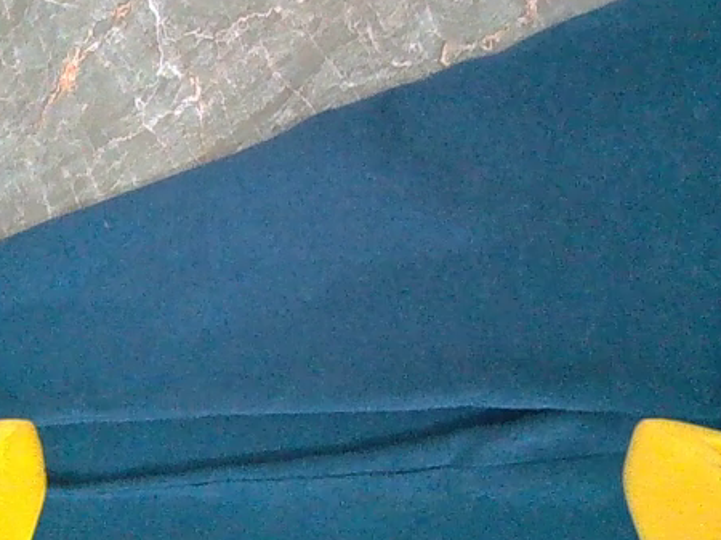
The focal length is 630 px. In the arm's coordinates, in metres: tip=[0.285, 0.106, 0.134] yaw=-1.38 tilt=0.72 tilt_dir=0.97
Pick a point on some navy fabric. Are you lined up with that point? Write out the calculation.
Navy fabric: pixel (454, 316)
Where the gripper would land if lowered vertically: (532, 341)
Offset right in the image ~ -0.025 m
Offset up in the image ~ 0.006 m
Image right, in the arm's axes = (cos(yaw), sin(yaw)) = (cos(-1.38), sin(-1.38)) = (0.190, -0.982)
Image up, in the arm's axes = (-sin(yaw), cos(yaw)) = (0.982, 0.190)
Move = offset right * image right + offset up * image up = -0.025 * (0.190, -0.982) + 0.006 * (0.982, 0.190) = (0.001, 0.026) m
New position = tip + move = (0.285, 0.106) + (0.001, 0.026) = (0.286, 0.132) m
Length of the move = sqrt(0.001**2 + 0.026**2) = 0.026 m
Lined up (within 0.02 m)? 0.026 >= 0.02, so no
